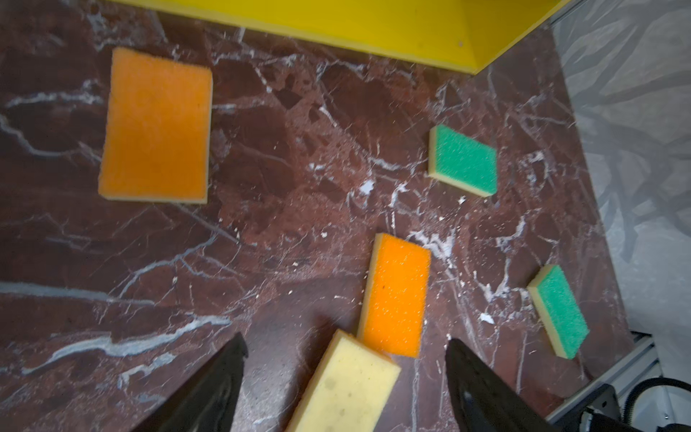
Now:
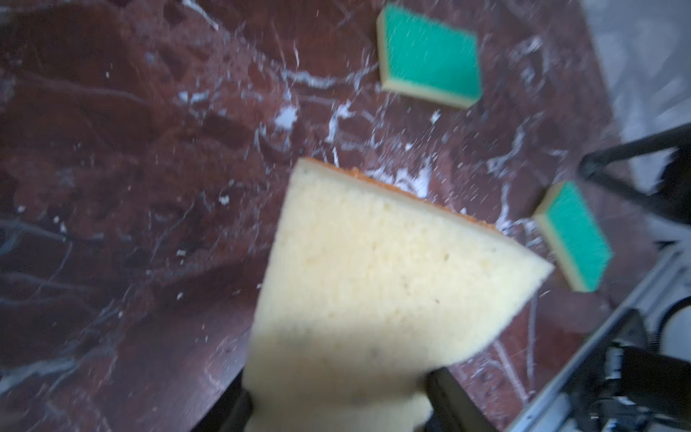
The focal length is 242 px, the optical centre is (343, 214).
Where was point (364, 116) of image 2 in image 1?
[415, 193]
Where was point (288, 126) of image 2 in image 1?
[367, 193]
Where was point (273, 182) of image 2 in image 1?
[353, 228]
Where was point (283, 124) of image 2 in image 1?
[364, 191]
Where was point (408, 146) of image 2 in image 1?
[441, 218]
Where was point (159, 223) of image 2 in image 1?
[286, 242]
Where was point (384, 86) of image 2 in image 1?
[430, 175]
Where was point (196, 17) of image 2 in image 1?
[325, 118]
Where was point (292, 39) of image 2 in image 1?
[376, 137]
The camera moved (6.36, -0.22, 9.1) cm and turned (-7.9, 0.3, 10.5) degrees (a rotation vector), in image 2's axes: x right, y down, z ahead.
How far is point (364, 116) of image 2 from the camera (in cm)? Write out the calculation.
Match in image 1: (415, 193)
Lens distortion: small
Without the rotation = (415, 193) rotated by (7.9, -0.3, -10.5) degrees = (407, 146)
Shift in x = 407 − 364 = 43 px
Pixels from centre = 407 − 343 = 64 px
Depth = (focal length × move right − pixels from centre × move ahead) / shift = (242 × 6.36 − 64 × 9.1) / 43 = (1539.12 − 582.4) / 43 = 956.72 / 43 = 22.2 cm
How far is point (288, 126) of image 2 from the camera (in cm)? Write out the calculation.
Match in image 1: (367, 193)
Lens distortion: small
Without the rotation = (367, 193) rotated by (7.9, -0.3, -10.5) degrees = (359, 155)
Shift in x = 359 − 288 = 71 px
Pixels from centre = 359 − 343 = 16 px
Depth = (focal length × move right − pixels from centre × move ahead) / shift = (242 × 6.36 − 16 × 9.1) / 71 = (1539.12 − 145.6) / 71 = 1393.52 / 71 = 19.6 cm
